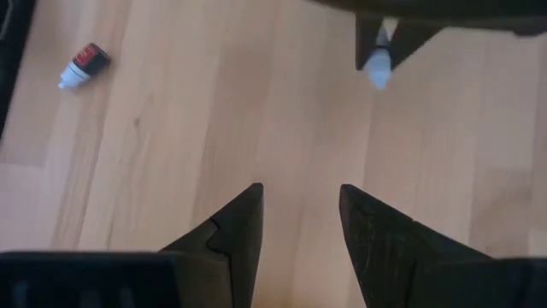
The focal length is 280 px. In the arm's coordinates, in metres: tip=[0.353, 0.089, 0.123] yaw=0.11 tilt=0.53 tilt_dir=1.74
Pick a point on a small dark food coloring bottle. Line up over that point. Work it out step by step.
Small dark food coloring bottle: pixel (91, 60)
Where the gripper would land: (290, 201)
Gap right in the image ~ -0.169 m
Gap up in the image ~ 0.117 m
Image right, in the arm's axes = (cos(yaw), sin(yaw)) = (cos(0.11), sin(0.11)) = (0.994, 0.110)
Image up, in the arm's axes = (-sin(yaw), cos(yaw)) = (-0.110, 0.994)
Move = gap right * image right + gap up * image up = -0.169 * (0.994, 0.110) + 0.117 * (-0.110, 0.994) = (-0.181, 0.098) m
New position = tip + move = (0.353, 0.089) + (-0.181, 0.098) = (0.172, 0.187) m
Distance to move = sqrt((-0.181)**2 + 0.098**2) = 0.206 m
Lined up before the move (within 0.02 m)? 0.206 >= 0.02, so no
